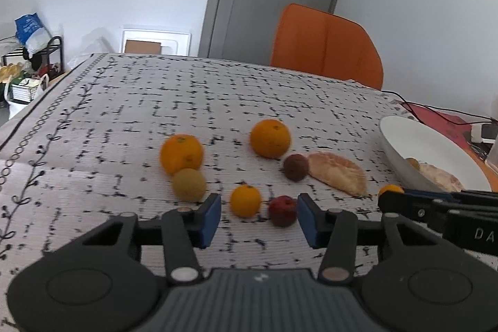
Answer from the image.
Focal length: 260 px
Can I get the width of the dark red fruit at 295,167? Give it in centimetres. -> ~2.5 centimetres
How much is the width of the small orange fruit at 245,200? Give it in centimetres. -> ~2.4 centimetres
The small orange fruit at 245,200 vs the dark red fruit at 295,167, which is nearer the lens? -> The small orange fruit
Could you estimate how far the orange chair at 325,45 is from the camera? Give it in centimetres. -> ~84.3 centimetres
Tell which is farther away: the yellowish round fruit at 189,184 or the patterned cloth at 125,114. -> The patterned cloth
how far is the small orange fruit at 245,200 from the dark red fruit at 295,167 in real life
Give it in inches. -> ~2.8 inches
